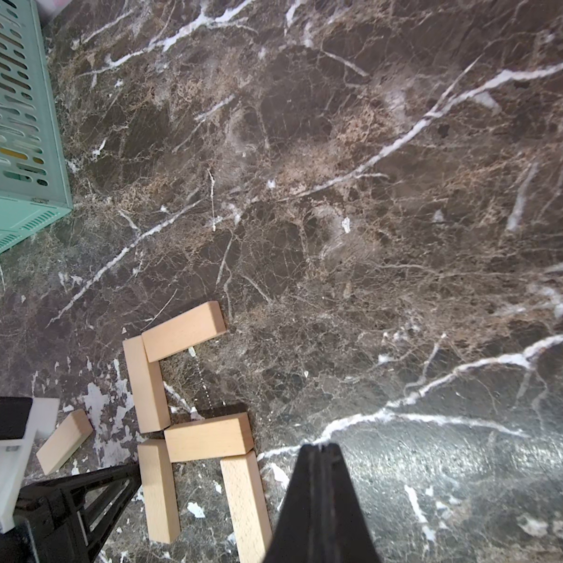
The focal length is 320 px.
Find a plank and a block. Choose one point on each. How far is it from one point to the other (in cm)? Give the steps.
Plank: at (241, 466), depth ≈ 27.4 cm
Block: at (197, 325), depth ≈ 28.9 cm
Difference across the image ≈ 12.0 cm
Depth difference = 28.9 − 27.4 = 1.5 cm
Straight-line distance = √(difference across the image² + depth difference²) = √(12.0² + 1.5²) = 12.1 cm
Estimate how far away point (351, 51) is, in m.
0.244
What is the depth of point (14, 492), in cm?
23.6
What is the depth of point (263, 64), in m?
0.273
